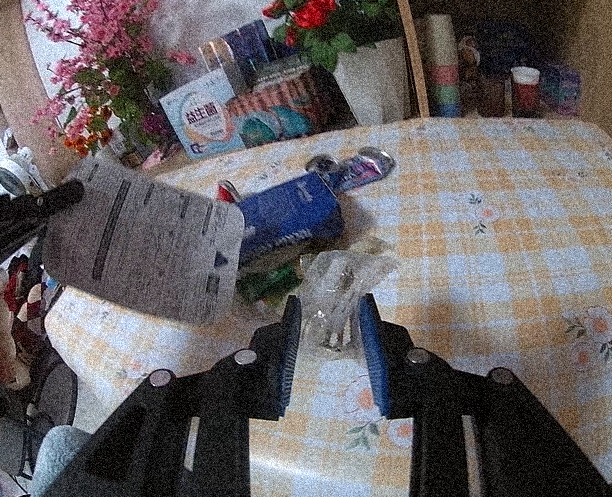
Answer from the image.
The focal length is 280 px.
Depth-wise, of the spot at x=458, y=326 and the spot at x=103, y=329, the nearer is the spot at x=458, y=326.
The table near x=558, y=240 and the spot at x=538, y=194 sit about 78 millimetres from each other.
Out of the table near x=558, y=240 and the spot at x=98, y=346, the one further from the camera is the spot at x=98, y=346.
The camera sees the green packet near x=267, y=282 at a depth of 256 millimetres.
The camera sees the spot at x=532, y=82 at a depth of 346 millimetres.
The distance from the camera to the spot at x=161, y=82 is 911 millimetres.
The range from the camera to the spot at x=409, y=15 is 329 millimetres.
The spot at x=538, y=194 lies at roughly 254 millimetres from the camera.
